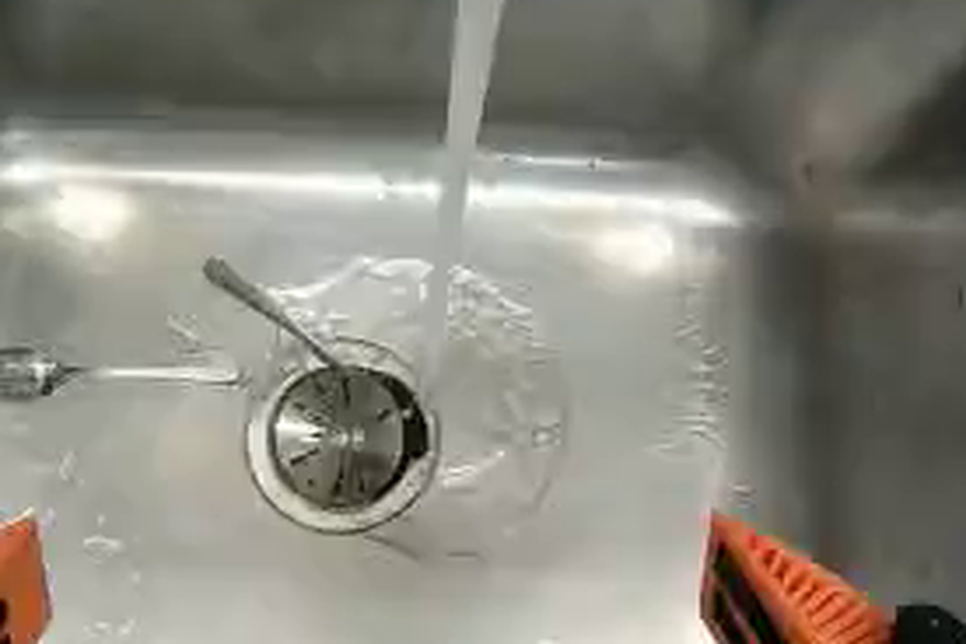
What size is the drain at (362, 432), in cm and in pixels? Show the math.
True size ≈ 10.8 cm
Edges: (266, 498), (419, 393)
Size in pixels = √((419 − 266)² + (498 − 393)²) = 186 px
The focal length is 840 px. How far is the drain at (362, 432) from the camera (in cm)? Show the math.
Depth = focal length × true size ÷ size in pixels = 840 × 10.8 ÷ 186 = 48.8 cm
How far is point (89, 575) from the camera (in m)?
0.471
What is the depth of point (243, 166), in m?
0.505
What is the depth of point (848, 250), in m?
0.405
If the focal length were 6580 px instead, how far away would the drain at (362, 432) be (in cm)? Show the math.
Depth = focal length × true size ÷ size in pixels = 6580 × 10.8 ÷ 186 = 382.1 cm
